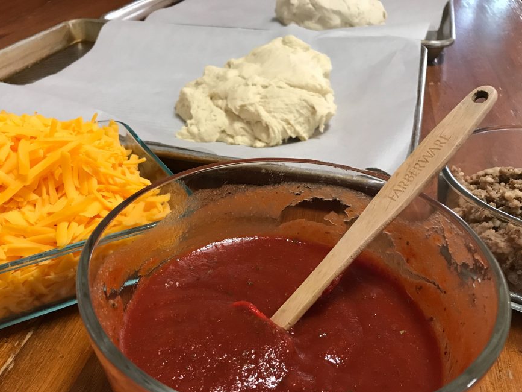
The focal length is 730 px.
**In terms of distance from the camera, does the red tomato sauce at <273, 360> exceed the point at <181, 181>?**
no

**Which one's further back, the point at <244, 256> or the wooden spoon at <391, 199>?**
the point at <244, 256>

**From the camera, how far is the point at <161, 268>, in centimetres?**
38.8cm

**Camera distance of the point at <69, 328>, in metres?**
0.406m

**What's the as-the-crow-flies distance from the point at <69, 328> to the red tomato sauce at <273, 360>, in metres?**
0.138m

